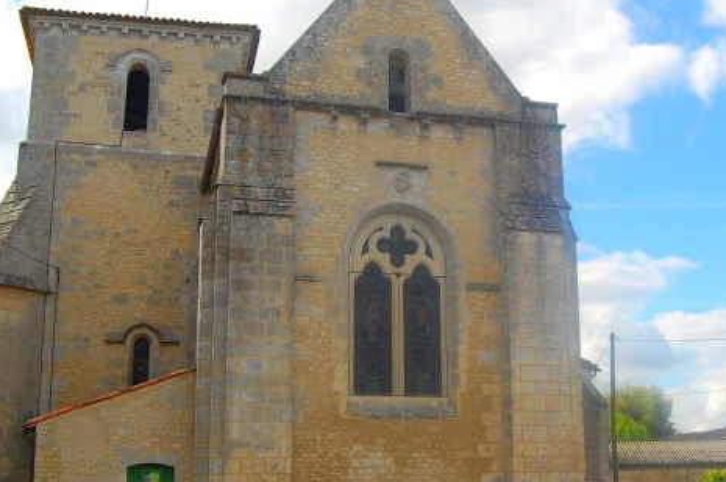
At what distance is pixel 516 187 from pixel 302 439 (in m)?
6.12

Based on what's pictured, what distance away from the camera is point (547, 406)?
1660cm

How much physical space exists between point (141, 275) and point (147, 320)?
1097 millimetres

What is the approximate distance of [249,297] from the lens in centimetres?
1578

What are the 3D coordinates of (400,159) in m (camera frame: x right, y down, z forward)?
(0.70, -1.51, 17.33)

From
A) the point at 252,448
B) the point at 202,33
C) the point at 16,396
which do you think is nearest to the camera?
the point at 252,448

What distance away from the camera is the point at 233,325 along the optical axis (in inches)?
615

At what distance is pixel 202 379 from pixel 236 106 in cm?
482

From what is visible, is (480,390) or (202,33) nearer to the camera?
(480,390)

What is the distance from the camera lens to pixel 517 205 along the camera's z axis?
684 inches

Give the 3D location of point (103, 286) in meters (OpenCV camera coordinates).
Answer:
(-5.98, 1.04, 21.75)

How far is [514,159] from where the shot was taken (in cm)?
1773

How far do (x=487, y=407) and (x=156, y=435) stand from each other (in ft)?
19.4

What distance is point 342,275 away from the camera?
16.6 meters

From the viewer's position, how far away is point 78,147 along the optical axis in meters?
22.7

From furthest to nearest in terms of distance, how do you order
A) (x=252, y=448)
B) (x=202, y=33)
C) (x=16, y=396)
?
(x=202, y=33)
(x=16, y=396)
(x=252, y=448)

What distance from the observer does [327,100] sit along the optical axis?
1720 cm

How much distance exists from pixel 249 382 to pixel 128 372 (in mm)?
6796

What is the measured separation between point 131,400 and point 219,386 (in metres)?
2.24

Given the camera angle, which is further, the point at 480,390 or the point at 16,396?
the point at 16,396

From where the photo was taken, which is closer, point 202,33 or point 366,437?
point 366,437

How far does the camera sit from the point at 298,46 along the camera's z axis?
1740 cm

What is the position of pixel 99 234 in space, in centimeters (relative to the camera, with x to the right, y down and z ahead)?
(-620, -15, 2213)
